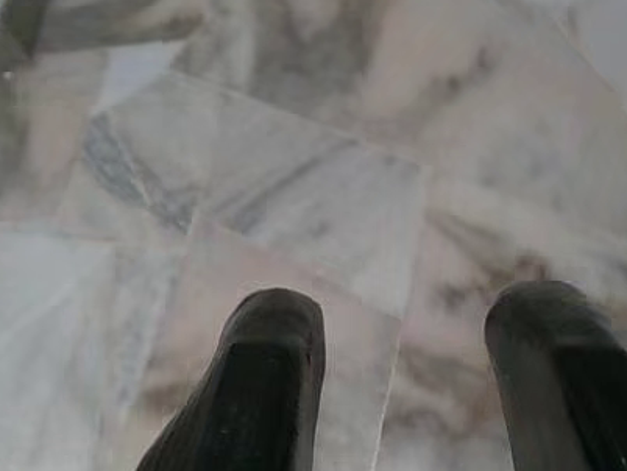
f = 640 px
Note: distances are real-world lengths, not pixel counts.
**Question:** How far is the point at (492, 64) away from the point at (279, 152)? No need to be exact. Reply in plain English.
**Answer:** Straight-line distance, the point at (492, 64) to the point at (279, 152): 32 centimetres.

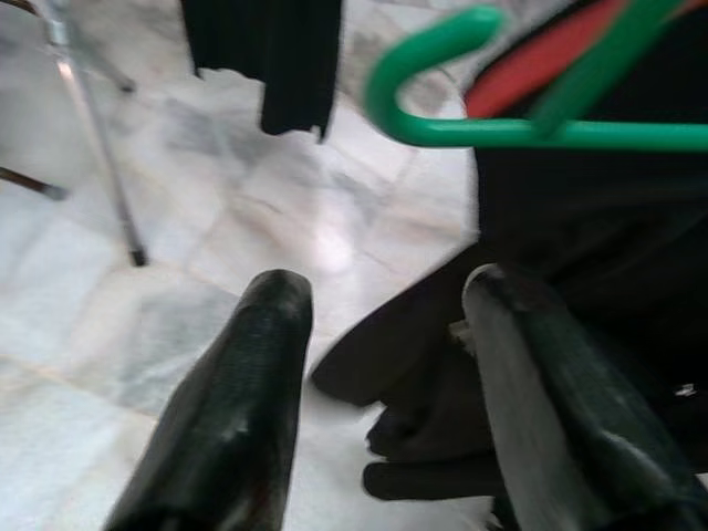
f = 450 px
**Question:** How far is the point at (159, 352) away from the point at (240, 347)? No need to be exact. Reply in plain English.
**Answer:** Straight-line distance, the point at (159, 352) to the point at (240, 347): 77 centimetres.

